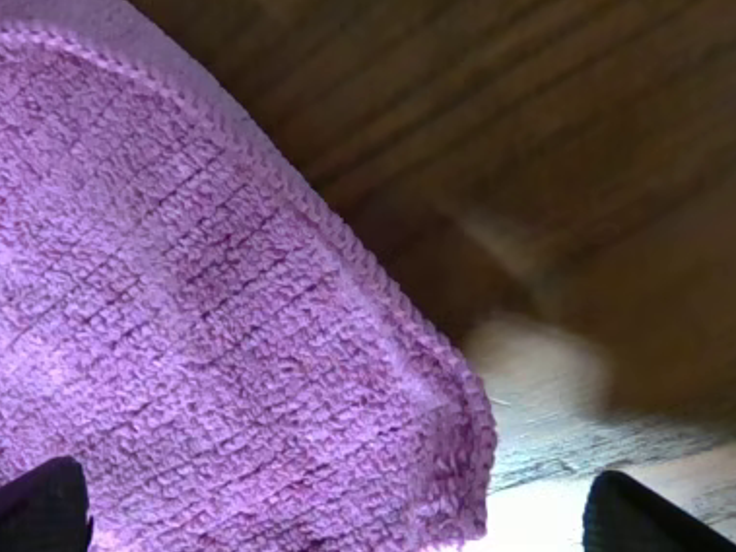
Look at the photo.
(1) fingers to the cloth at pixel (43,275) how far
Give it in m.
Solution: ~0.080m
